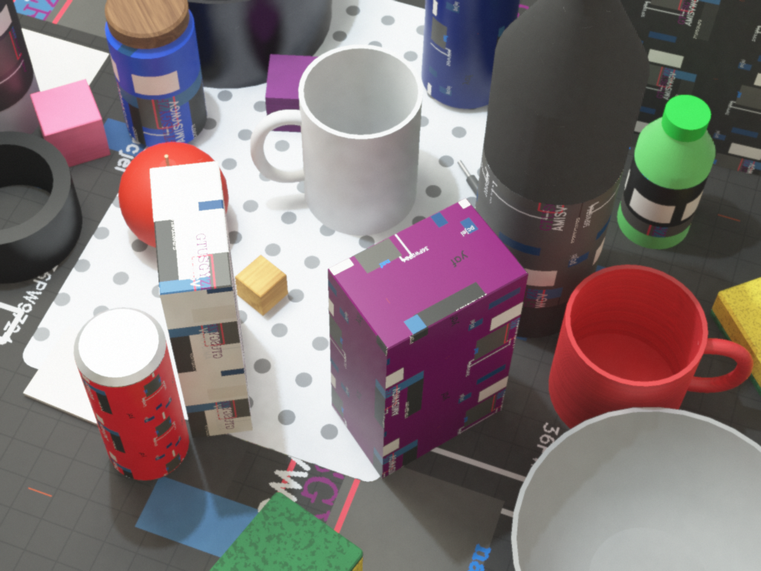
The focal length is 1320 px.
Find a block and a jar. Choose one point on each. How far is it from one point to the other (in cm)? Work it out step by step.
Block: at (261, 285), depth ≈ 90.8 cm
Jar: at (157, 69), depth ≈ 92.5 cm
Gap in the image plane ≈ 16.9 cm
Depth gap = 92.5 − 90.8 = 1.7 cm
Distance = √(gap in the image plane² + depth gap²) = √(16.9² + 1.7²) = 17.0 cm
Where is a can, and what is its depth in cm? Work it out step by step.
Location: (132, 392)
Opposite edges: (91, 404), (175, 383)
Size in the image = √((175 − 91)² + (404 − 383)²) = 87 px
Real size ≈ 5.0 cm
Distance from the camera = focal length × real size / size in the image = 1320 × 5.0 / 87 = 75.9 cm
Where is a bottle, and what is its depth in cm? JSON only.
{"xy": [667, 175], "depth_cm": 89.2}
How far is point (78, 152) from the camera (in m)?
0.985
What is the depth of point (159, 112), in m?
0.962
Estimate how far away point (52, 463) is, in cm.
86.1
